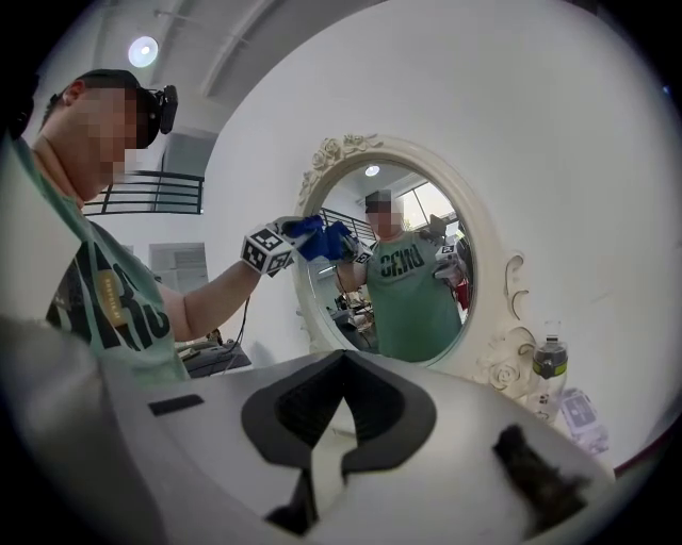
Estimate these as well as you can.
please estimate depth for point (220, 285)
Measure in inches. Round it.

Around 13 inches.

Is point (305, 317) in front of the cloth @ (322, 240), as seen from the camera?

No.

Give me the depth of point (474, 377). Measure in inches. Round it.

Roughly 10 inches.

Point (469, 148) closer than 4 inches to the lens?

No.

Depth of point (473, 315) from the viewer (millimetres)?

Around 241 millimetres.

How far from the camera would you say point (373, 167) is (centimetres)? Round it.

Maybe 38 centimetres.

